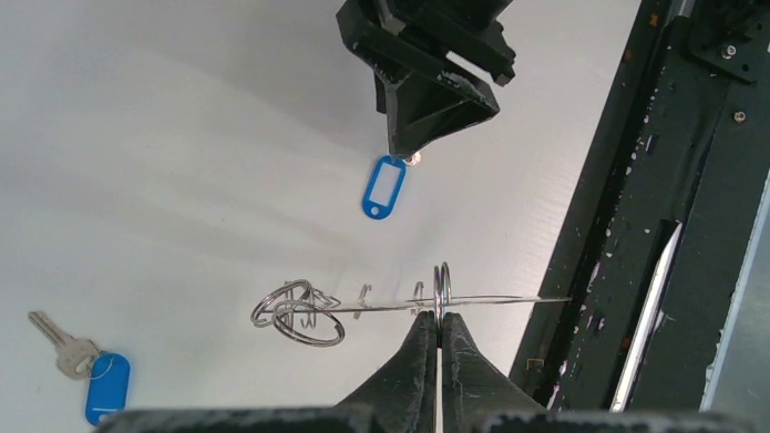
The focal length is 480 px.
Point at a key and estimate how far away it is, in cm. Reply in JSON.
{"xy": [75, 350], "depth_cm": 30.7}
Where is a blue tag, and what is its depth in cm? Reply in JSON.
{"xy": [109, 384], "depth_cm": 30.4}
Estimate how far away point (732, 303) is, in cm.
38.4
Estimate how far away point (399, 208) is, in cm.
35.0
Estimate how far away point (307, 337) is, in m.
0.333
